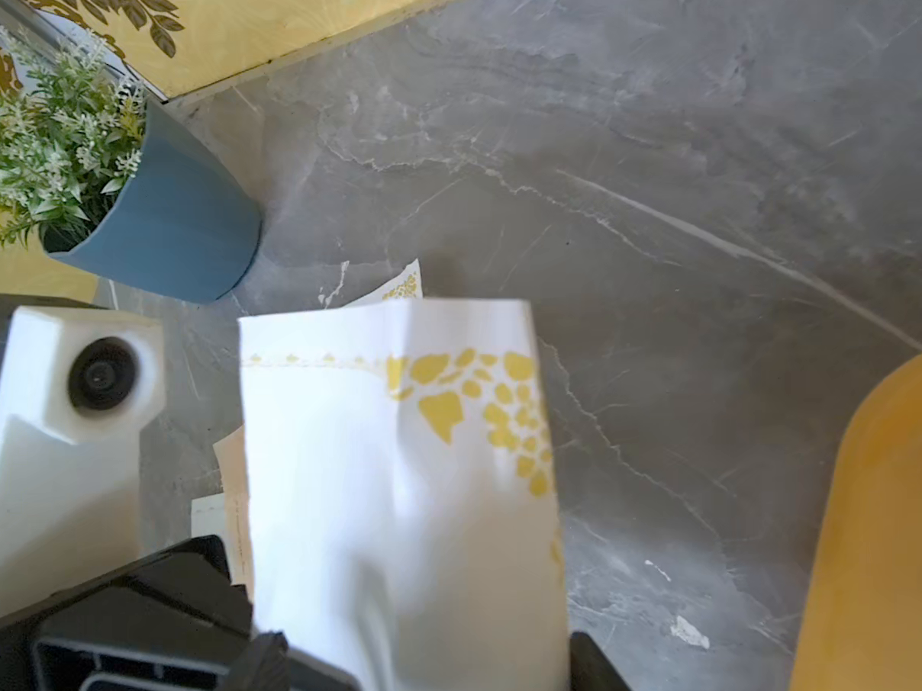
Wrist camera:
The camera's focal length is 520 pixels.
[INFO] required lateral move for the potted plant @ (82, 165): left
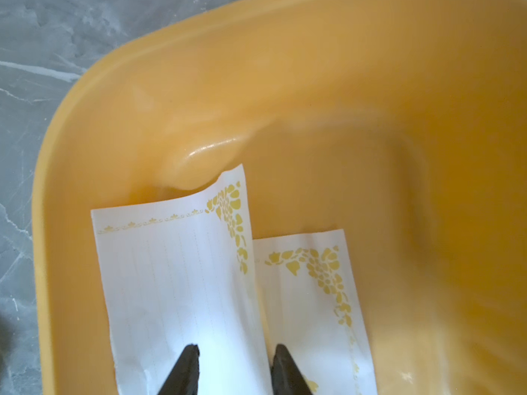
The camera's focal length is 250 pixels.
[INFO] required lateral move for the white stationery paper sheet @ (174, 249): left
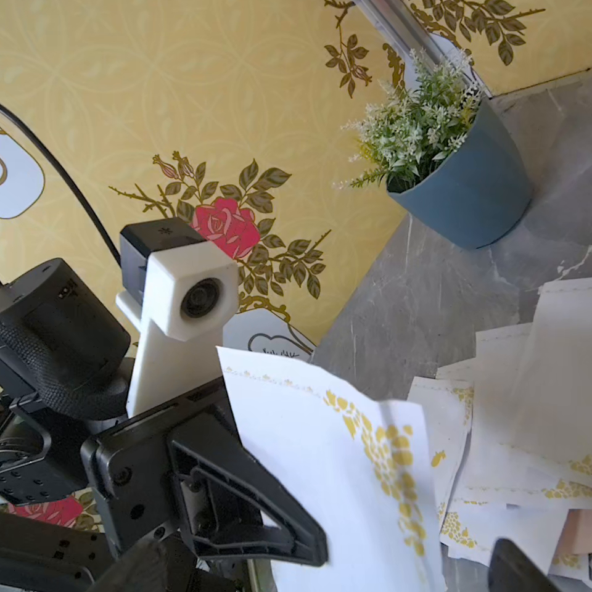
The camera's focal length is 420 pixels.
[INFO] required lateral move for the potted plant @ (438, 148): right
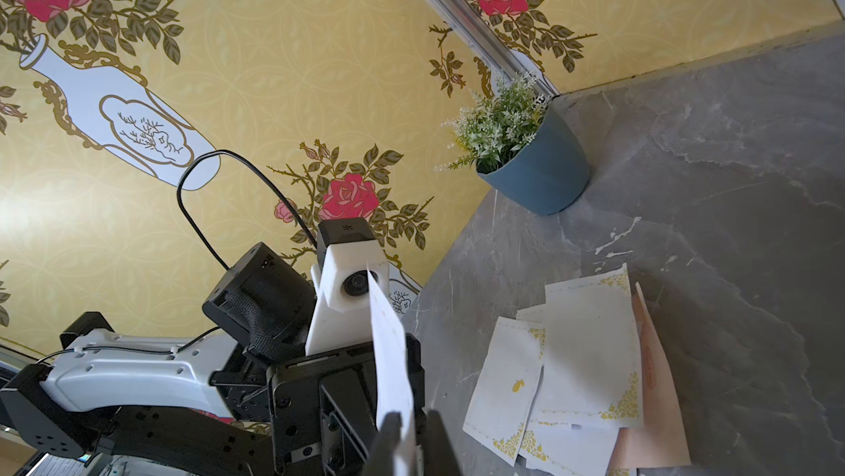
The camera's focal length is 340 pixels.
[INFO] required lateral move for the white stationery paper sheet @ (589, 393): right
